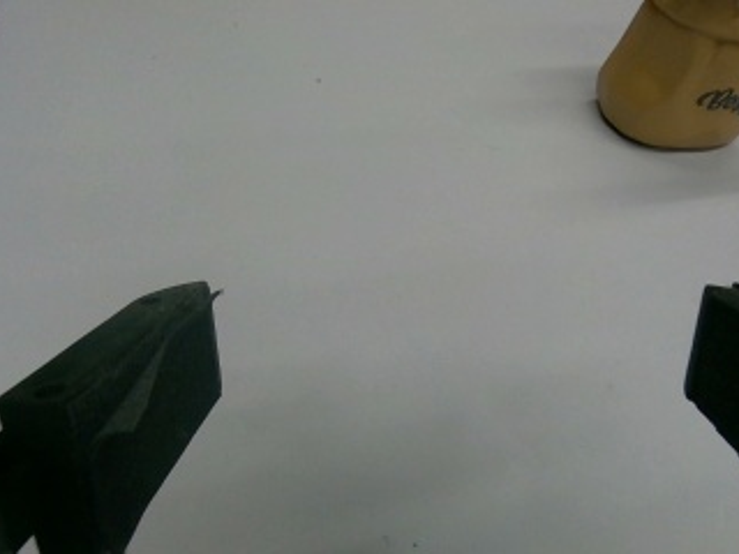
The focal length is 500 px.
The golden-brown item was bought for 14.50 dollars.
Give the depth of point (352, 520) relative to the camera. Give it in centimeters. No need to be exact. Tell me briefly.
Looks like 13 centimetres.
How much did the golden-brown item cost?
14.50 dollars
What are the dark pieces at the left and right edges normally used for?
Gripping and holding objects
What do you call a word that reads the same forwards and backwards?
It is called a palindrome.
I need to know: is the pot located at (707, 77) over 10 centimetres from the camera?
yes
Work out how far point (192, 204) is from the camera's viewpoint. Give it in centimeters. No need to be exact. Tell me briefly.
Looks like 21 centimetres.
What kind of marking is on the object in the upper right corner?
Dark cursive-style lettering
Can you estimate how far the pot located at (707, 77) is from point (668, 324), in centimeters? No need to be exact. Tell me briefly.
My estimate is 13 centimetres.
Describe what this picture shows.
Two dark gripper fingers reach in over a plain pale surface, with a shiny golden-brown object partly visible in the top right corner.
